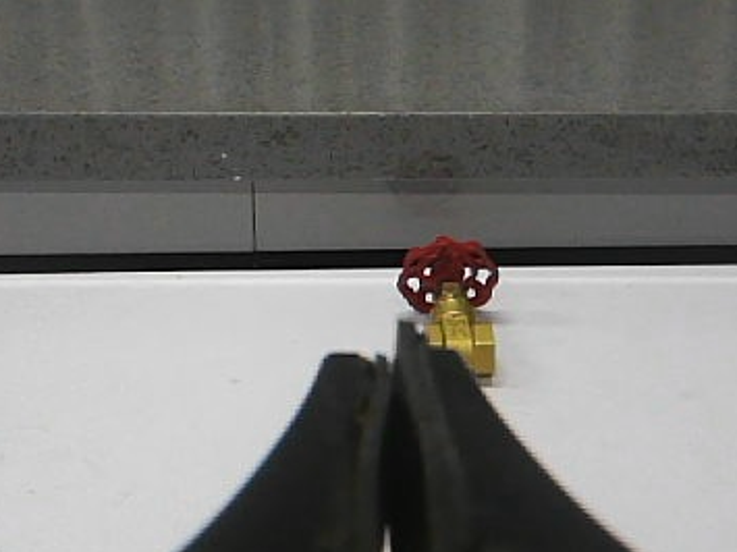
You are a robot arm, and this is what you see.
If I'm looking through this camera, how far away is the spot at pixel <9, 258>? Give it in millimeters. 600 mm
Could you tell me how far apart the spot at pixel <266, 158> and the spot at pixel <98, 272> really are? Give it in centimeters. 12.5 cm
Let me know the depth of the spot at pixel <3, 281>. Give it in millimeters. 586 mm
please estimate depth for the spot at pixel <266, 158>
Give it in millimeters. 558 mm
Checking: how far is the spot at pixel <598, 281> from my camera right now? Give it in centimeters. 57.9 cm
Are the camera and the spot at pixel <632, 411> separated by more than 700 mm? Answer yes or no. No
